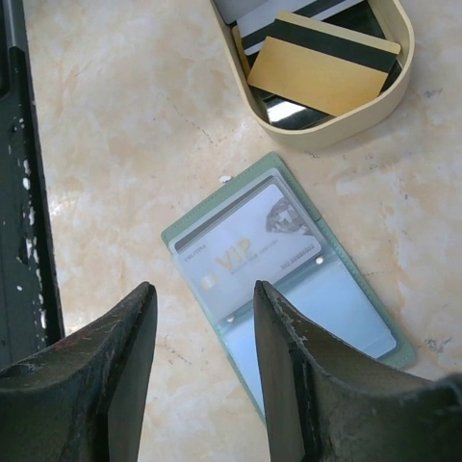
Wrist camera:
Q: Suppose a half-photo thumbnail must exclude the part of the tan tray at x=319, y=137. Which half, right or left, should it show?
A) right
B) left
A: B
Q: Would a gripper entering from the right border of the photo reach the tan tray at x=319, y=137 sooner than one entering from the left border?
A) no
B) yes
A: B
